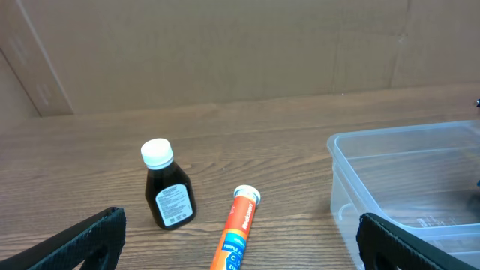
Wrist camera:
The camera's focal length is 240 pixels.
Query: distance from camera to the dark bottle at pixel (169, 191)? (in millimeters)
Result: Maybe 267mm.
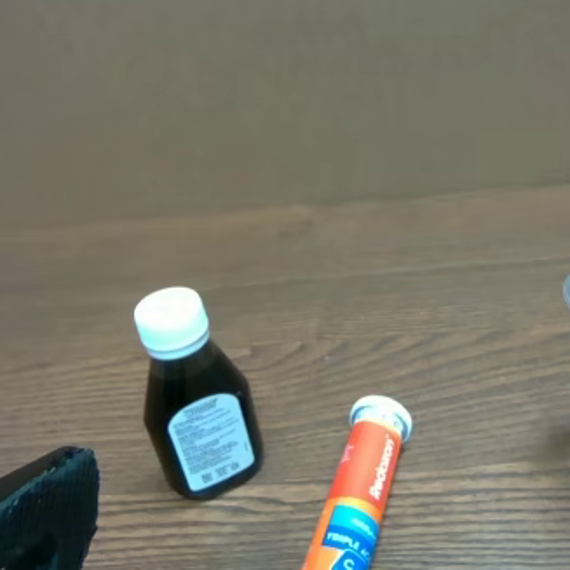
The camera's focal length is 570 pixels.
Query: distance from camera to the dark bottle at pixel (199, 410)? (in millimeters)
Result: Maybe 267mm.
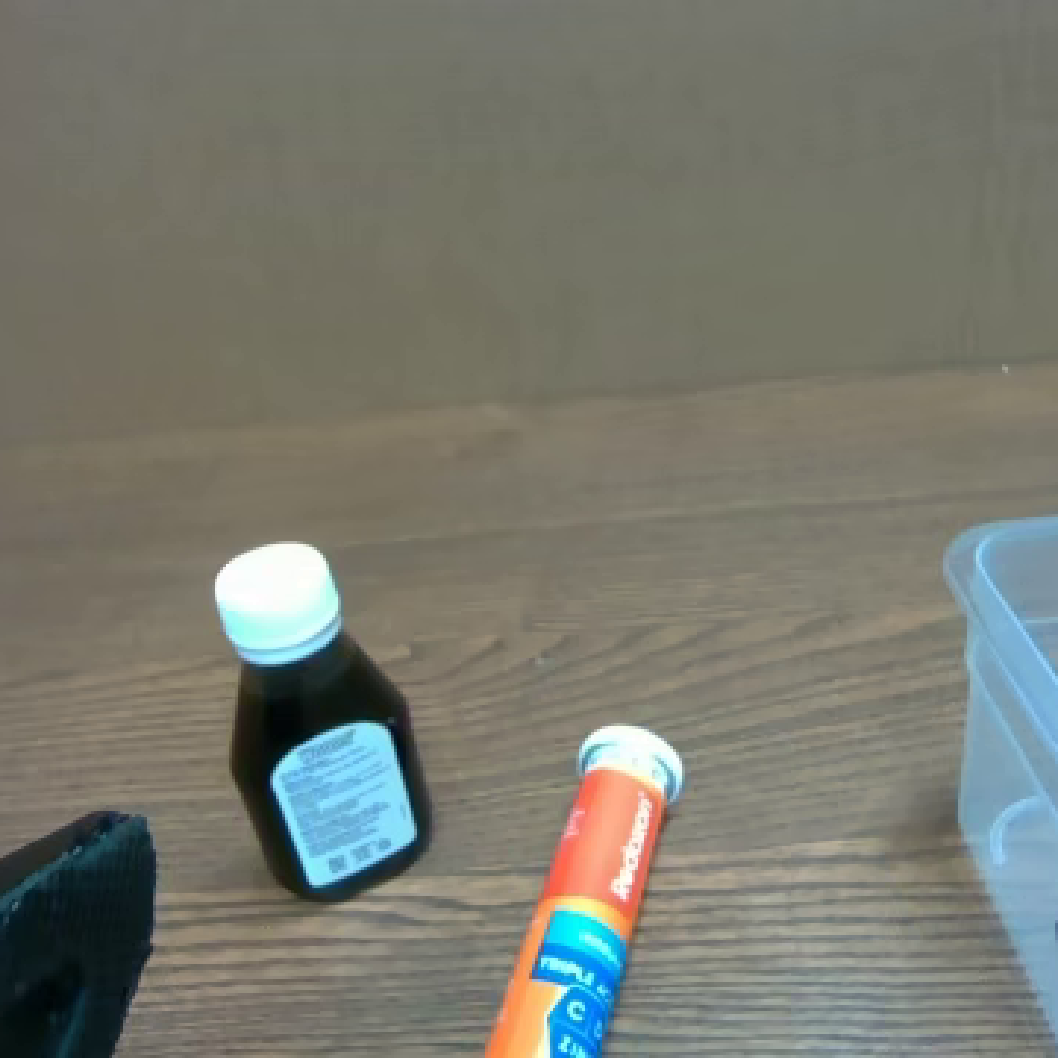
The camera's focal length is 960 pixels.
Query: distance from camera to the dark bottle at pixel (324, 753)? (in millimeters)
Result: Maybe 267mm.
